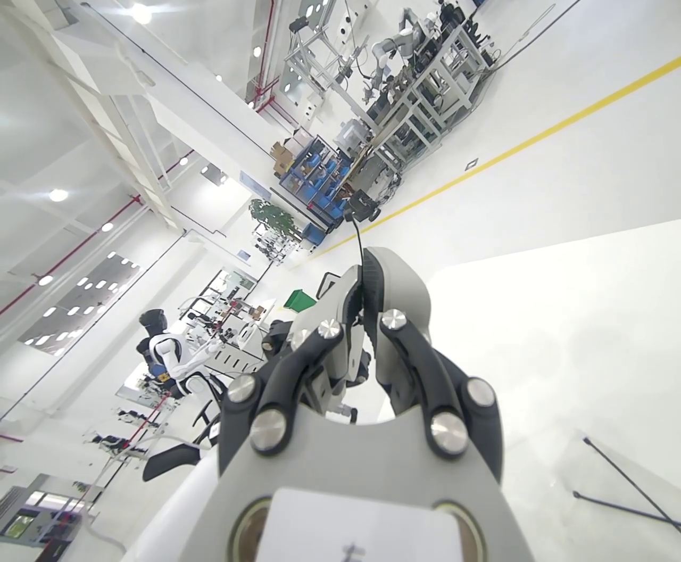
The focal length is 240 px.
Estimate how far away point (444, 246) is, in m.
1.89
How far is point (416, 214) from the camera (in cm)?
267.1
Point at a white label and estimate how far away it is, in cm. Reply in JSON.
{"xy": [361, 526], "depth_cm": 4.4}
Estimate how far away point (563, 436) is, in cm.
25.9
